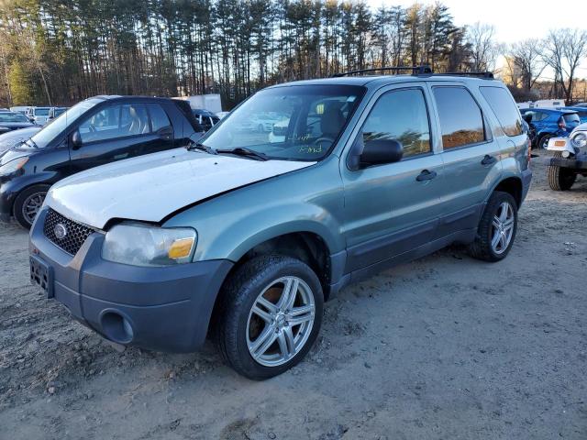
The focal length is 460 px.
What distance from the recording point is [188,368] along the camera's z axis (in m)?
2.93

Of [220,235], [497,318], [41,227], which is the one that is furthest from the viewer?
[497,318]

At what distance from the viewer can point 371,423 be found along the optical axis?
244cm

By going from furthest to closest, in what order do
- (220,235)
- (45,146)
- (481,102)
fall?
(45,146)
(481,102)
(220,235)

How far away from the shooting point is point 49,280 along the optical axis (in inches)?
104

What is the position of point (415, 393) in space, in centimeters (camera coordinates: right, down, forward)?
(72, 102, 269)

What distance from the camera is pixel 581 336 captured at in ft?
10.9

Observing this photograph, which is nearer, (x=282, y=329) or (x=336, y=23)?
(x=282, y=329)

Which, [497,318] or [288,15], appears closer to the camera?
[497,318]

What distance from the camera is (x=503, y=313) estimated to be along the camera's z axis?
146 inches

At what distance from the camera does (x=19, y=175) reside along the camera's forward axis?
19.5ft

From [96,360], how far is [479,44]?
83539mm

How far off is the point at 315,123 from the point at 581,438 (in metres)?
2.50

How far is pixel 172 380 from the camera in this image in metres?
2.80

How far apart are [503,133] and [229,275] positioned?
345 centimetres

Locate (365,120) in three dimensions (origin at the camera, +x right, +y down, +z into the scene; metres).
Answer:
(0.52, -0.71, 3.27)

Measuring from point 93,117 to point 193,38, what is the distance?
5417cm

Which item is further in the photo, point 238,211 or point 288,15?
point 288,15

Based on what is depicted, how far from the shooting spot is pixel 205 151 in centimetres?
361

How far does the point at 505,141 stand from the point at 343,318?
258 centimetres

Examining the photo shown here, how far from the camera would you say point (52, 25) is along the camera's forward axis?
50.3m

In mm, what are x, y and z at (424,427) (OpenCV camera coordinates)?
(689, 1095, 2404)

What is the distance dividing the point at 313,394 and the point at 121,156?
16.2 feet
